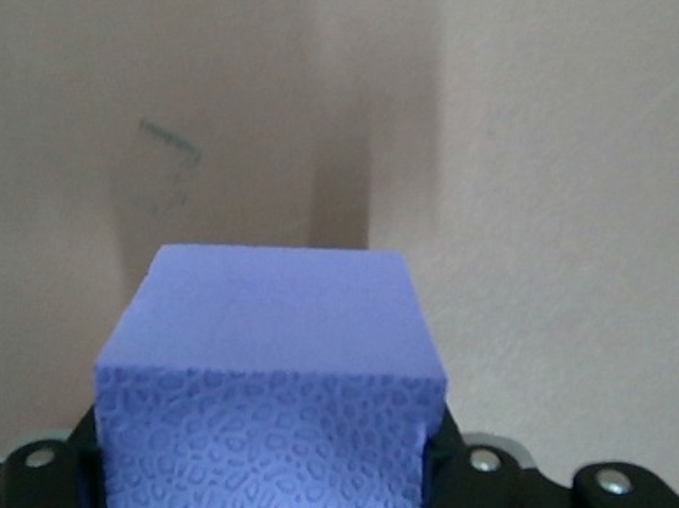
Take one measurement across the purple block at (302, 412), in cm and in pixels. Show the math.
Actual size ≈ 5.7 cm
Opposite edges: (95, 412), (442, 412)
Size in pixels = 442 - 95 = 347 px
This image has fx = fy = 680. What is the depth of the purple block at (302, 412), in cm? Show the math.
Depth = focal length * actual size / size in pixels = 680 * 5.7 / 347 = 11.2 cm
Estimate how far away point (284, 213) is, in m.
0.198
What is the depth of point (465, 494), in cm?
10.4
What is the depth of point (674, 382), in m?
0.204
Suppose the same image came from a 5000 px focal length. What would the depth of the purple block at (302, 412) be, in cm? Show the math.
Depth = focal length * actual size / size in pixels = 5000 * 5.7 / 347 = 82.1 cm
